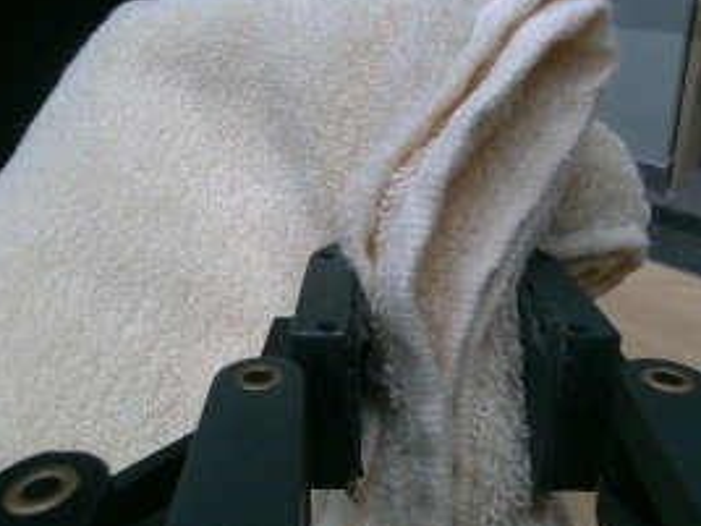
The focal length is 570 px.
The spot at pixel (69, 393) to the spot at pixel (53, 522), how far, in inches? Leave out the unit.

2.8

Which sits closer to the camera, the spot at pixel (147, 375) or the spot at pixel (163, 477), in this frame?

spot at pixel (163, 477)

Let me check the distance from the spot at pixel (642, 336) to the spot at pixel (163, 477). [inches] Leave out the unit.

16.0

